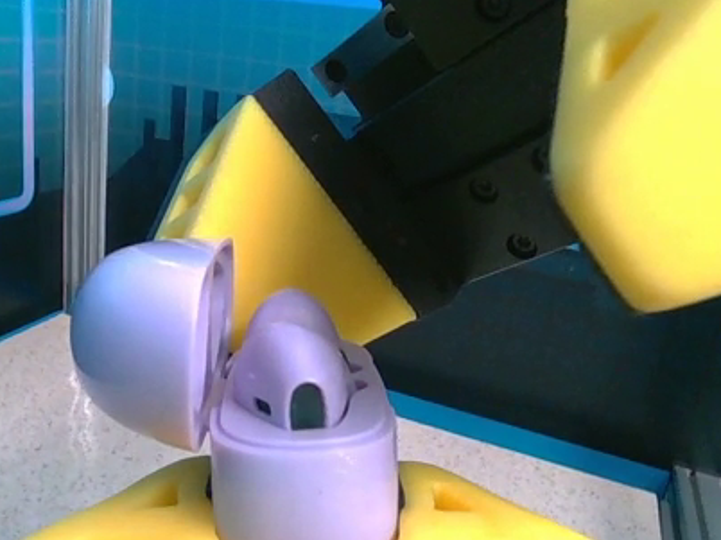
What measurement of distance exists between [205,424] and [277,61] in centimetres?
72.5

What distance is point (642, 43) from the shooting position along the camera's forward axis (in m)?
0.053

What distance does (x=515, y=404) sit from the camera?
77.4cm

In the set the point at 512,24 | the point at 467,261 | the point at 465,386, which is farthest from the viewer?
the point at 465,386

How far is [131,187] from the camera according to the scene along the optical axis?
0.862 metres

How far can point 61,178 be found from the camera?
2.786 feet

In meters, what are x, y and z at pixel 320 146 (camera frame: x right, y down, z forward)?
(-0.008, -0.025, 0.142)

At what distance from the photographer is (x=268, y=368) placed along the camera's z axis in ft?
0.233

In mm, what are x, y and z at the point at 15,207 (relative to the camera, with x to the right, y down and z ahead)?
(-406, -74, 786)

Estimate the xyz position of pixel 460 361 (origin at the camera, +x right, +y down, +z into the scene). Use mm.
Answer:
(108, 100, 782)

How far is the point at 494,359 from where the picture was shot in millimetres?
769

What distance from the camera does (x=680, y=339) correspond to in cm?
70.1

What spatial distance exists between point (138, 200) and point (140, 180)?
0.026 meters

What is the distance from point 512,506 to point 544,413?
0.722 m

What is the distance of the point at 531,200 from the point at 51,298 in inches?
33.71

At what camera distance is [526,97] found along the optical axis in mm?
135

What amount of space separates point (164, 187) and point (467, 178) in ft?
2.473

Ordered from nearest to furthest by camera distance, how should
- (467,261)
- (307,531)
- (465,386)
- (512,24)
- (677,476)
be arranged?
1. (307,531)
2. (512,24)
3. (467,261)
4. (677,476)
5. (465,386)

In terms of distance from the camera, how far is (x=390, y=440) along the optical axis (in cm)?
7.1

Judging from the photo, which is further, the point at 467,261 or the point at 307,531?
the point at 467,261

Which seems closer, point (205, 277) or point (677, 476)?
point (205, 277)

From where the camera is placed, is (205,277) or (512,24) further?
(512,24)
